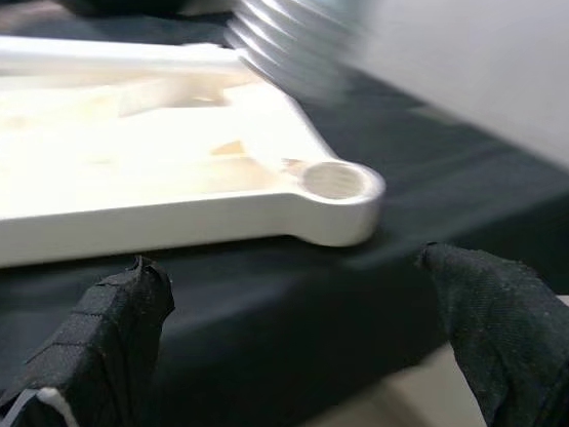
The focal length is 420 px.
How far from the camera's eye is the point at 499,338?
0.246 feet

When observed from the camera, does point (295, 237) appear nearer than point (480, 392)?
No

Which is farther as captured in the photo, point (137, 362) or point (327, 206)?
point (327, 206)

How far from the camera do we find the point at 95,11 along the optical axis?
882 millimetres

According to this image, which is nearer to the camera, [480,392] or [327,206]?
[480,392]

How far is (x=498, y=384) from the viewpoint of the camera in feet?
0.24

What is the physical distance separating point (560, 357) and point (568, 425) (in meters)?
0.01

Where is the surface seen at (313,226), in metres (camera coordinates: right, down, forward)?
(0.018, 0.008, 0.269)

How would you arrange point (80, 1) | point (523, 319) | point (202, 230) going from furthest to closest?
point (80, 1) > point (202, 230) > point (523, 319)

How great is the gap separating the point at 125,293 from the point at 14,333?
15.9 centimetres

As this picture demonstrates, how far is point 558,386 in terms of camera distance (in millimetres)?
62

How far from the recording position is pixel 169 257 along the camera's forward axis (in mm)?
248

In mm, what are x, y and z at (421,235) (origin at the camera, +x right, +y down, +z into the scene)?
(96, 16, 294)

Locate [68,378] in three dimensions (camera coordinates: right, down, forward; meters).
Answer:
(-0.032, 0.024, 0.060)

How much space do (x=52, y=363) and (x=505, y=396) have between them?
2.96 inches

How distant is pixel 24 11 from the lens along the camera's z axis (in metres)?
0.89

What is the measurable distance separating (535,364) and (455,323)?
0.02m

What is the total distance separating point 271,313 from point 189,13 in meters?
0.85

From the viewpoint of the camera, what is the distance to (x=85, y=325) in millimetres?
69

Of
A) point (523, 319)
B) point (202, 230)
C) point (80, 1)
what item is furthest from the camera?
point (80, 1)

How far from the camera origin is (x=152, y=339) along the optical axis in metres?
0.09

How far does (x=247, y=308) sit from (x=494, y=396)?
163 mm

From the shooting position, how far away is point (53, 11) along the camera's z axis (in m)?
0.89
